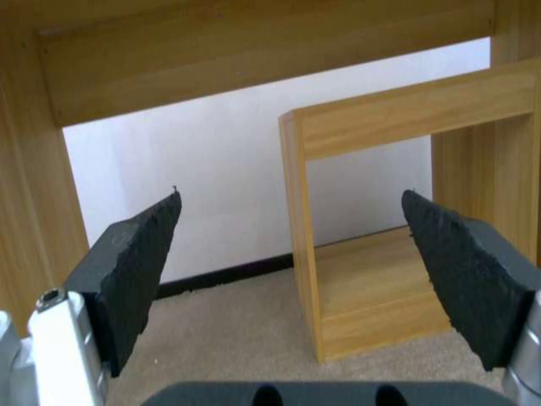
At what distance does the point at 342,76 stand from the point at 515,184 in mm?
592

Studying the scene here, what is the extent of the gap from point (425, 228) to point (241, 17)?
736mm

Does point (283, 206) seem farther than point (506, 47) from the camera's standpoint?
Yes

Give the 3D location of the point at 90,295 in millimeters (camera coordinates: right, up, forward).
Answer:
(-48, -18, 71)

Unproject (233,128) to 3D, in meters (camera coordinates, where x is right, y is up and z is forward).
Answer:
(-0.144, 0.211, 1.041)

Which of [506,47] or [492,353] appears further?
[506,47]

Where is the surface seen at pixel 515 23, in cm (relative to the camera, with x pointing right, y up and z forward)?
(61.0, 33.4, 67.2)

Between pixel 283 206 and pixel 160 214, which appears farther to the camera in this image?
pixel 283 206

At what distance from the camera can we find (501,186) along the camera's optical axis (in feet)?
2.163

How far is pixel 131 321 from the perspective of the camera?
0.278ft

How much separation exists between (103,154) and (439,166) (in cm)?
120.6

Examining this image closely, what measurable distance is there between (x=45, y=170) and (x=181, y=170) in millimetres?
438

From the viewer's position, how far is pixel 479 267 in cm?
8.2

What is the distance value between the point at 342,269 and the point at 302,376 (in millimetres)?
288

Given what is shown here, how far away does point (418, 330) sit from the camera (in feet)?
2.162

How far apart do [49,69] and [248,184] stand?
65.2 cm

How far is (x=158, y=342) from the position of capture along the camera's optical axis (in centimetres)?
87.9

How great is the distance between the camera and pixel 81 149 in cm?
102.1

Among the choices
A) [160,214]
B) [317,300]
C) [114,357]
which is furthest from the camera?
[317,300]

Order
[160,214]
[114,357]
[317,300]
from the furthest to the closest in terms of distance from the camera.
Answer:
[317,300]
[160,214]
[114,357]

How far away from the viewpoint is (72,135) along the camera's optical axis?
3.306ft

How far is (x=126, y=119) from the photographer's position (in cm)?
101.1

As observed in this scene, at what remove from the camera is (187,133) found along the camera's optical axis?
3.399 feet
